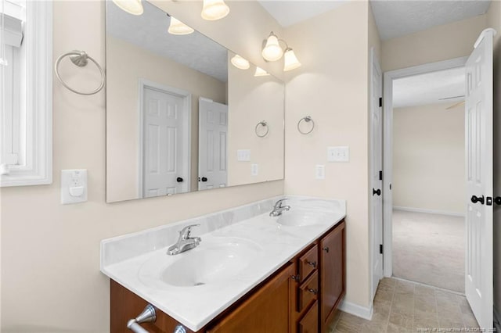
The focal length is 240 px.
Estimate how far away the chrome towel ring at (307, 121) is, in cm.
204.9
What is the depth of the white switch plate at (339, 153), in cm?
189.6
